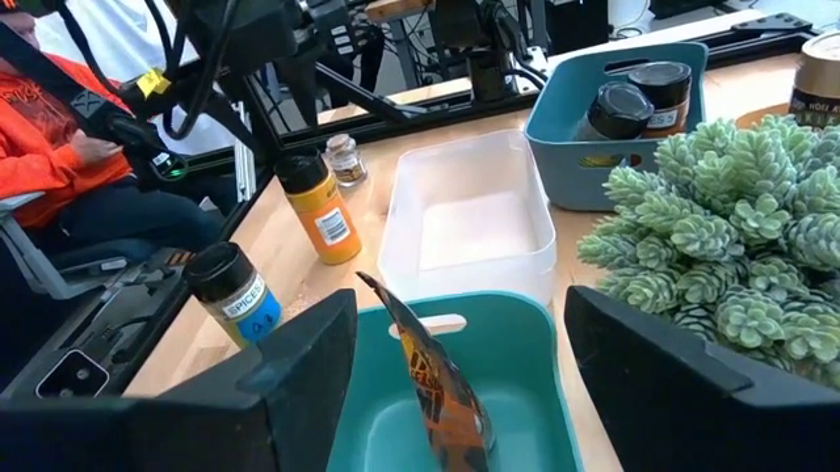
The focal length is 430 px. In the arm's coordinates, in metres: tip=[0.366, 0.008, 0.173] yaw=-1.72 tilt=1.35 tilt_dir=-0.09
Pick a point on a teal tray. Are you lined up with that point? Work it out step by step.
Teal tray: pixel (503, 348)
Going straight down, the gripper lands: below the picture
Error right in the picture ≈ 0.009 m
Error up in the picture ≈ 0.091 m
Picture right, in the arm's axes = (cos(yaw), sin(yaw)) = (cos(-1.72), sin(-1.72)) = (-0.149, -0.989)
Picture up, in the arm's axes = (-sin(yaw), cos(yaw)) = (0.989, -0.149)
Move = error right · picture right + error up · picture up = 0.009 · (-0.149, -0.989) + 0.091 · (0.989, -0.149) = (0.089, -0.022) m
New position = tip + move = (0.366, 0.008) + (0.089, -0.022) = (0.455, -0.014) m
Distance to move = √(0.089² + (-0.022)²) = 0.092 m
Lined up (within 0.02 m)? 0.092 ≥ 0.02, so no
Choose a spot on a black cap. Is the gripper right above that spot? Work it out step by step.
Black cap: pixel (620, 113)
Going straight down, the gripper lands: below the picture
Error right in the picture ≈ 0.127 m
Error up in the picture ≈ 0.227 m
Picture right, in the arm's axes = (cos(yaw), sin(yaw)) = (cos(-1.72), sin(-1.72)) = (-0.149, -0.989)
Picture up, in the arm's axes = (-sin(yaw), cos(yaw)) = (0.989, -0.149)
Move = error right · picture right + error up · picture up = 0.127 · (-0.149, -0.989) + 0.227 · (0.989, -0.149) = (0.206, -0.159) m
New position = tip + move = (0.366, 0.008) + (0.206, -0.159) = (0.572, -0.151) m
Distance to move = √(0.206² + (-0.159)²) = 0.260 m
Lined up (within 0.02 m)? 0.260 ≥ 0.02, so no
